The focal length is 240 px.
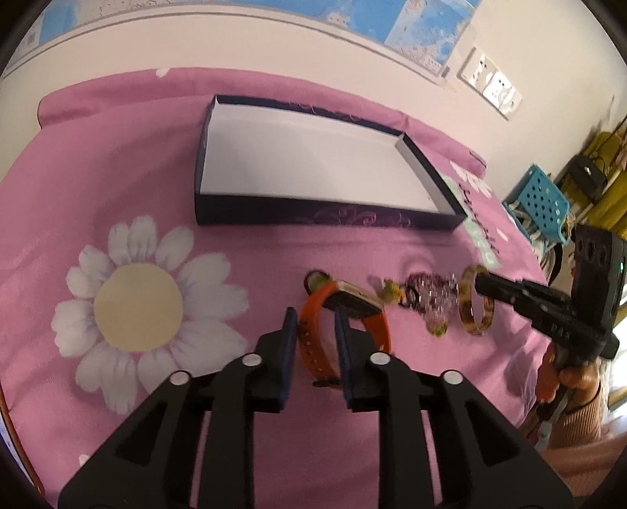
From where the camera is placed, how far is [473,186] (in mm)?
427

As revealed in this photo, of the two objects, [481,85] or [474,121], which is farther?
[474,121]

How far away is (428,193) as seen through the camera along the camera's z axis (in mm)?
311

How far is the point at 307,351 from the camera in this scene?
4.40 inches

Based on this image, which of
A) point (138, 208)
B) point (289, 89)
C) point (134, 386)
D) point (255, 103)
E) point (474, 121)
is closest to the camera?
point (134, 386)

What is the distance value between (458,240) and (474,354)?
0.15 meters

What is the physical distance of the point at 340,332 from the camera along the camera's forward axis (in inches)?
3.84

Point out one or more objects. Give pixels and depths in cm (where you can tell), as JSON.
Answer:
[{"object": "pink floral bedspread", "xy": [137, 305], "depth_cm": 11.4}, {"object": "blue perforated stool", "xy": [543, 204]}, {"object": "empty dark blue box", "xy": [314, 217], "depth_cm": 18.8}, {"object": "orange-strapped watch", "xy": [356, 301], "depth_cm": 14.1}]

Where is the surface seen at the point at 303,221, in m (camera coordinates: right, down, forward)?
(-0.010, -0.025, 0.189)

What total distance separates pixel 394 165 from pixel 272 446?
34.4cm

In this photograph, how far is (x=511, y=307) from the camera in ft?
0.79

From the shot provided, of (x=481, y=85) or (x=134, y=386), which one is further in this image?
(x=481, y=85)

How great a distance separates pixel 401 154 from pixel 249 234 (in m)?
0.30

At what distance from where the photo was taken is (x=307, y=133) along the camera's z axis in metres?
0.28

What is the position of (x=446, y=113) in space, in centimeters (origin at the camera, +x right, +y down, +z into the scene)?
(28.6, -30.5, 40.5)

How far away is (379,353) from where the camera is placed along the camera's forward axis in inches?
3.11

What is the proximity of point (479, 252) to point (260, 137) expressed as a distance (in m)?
0.32

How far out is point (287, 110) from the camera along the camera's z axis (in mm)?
272
